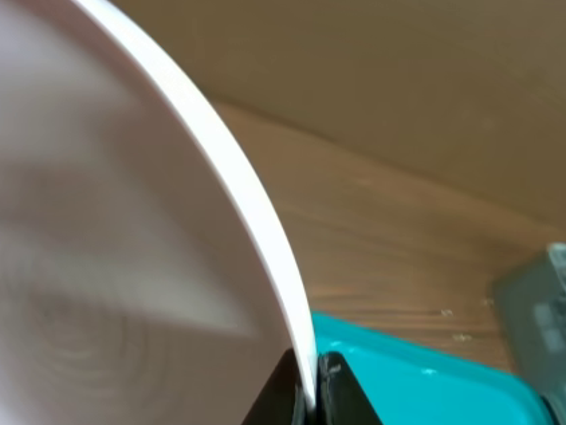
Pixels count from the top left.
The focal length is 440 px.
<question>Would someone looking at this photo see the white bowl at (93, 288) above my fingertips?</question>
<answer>Yes.</answer>
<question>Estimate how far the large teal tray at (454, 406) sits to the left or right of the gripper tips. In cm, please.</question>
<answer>14.8 centimetres right, roughly.</answer>
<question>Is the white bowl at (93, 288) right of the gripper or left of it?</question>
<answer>Easy: left.</answer>
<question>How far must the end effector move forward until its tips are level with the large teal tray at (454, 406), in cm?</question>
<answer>That'd be 24.9 centimetres.</answer>
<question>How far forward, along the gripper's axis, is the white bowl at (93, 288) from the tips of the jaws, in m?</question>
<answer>The white bowl at (93, 288): 0.033 metres.</answer>
